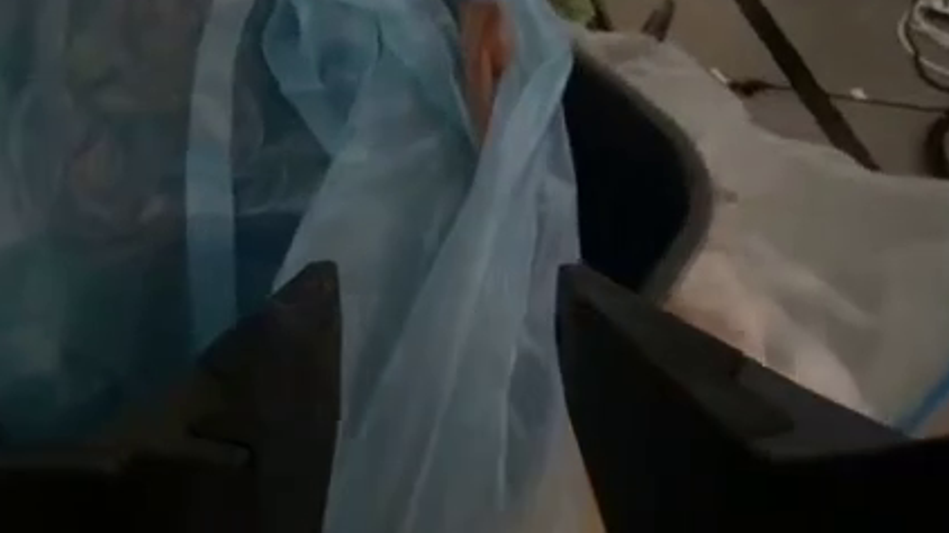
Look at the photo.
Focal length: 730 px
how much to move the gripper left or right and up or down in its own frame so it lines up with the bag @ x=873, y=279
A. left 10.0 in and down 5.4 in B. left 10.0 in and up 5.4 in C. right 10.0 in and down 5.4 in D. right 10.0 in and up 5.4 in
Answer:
C
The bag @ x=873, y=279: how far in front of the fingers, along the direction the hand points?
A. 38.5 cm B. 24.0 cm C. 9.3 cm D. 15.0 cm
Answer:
B
